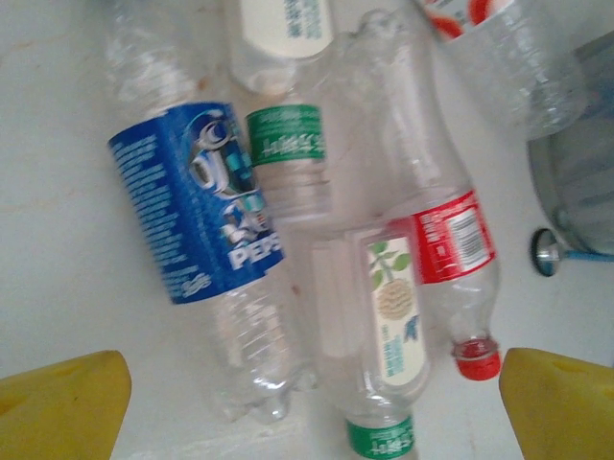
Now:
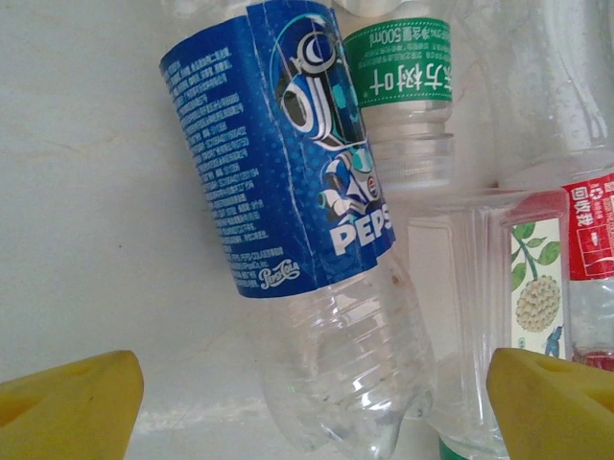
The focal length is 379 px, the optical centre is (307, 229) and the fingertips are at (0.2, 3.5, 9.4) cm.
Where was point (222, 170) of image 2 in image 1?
[153, 214]
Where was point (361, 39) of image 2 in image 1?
[255, 118]
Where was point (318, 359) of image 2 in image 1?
[226, 343]
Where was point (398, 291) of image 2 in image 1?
[285, 293]
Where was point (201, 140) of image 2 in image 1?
[138, 194]
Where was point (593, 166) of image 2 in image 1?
[431, 198]
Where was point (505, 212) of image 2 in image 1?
[363, 234]
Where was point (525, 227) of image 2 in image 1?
[380, 244]
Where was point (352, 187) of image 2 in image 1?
[245, 222]
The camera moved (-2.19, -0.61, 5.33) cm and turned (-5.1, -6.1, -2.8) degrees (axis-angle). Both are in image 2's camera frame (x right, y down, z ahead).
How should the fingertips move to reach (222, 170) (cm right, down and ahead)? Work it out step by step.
Match in image 1: (153, 214)
Lens distortion: small
Corrected for the turn = (153, 214) rotated by (5.1, 6.1, 2.8) degrees = (199, 175)
Disparity in x = 199 - 222 = -23 px
Pixels from centre = 199 - 307 = -108 px
Depth = (focal length · move right - pixels from centre · move ahead) / disparity = (379 · (-2.19) - (-108) · 5.33) / (-23) = (-830.01 - (-575.64)) / (-23) = -254.37 / (-23) = 11.1 cm
Right of the camera = (x - centre x) · depth / focal length = (222 - 307) · 11.1 / 379 = -2.5 cm
Down from the camera = (y - centre y) · depth / focal length = (170 - 229) · 11.1 / 379 = -1.7 cm
Offset = (right, down, depth) - fingertips = (-2.5, -1.7, 11.1) - (0.2, 3.5, 9.4) = (-2.7, -5.2, 1.7) cm
Between the fingers? no
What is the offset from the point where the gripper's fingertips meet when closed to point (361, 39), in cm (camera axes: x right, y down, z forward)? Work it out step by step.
Match in image 1: (255, 118)
Lens distortion: small
Corrected for the turn = (255, 118) rotated by (5.1, 6.1, 2.8) degrees = (301, 80)
Disparity in x = 301 - 361 = -60 px
Pixels from centre = 301 - 307 = -6 px
Depth = (focal length · move right - pixels from centre · move ahead) / disparity = (379 · (-2.19) - (-6) · 5.33) / (-60) = (-830.01 - (-31.98)) / (-60) = -798.03 / (-60) = 13.3 cm
Right of the camera = (x - centre x) · depth / focal length = (361 - 307) · 13.3 / 379 = 1.9 cm
Down from the camera = (y - centre y) · depth / focal length = (39 - 229) · 13.3 / 379 = -6.7 cm
Offset = (right, down, depth) - fingertips = (1.9, -6.7, 13.3) - (0.2, 3.5, 9.4) = (1.7, -10.2, 3.9) cm
Between the fingers? no
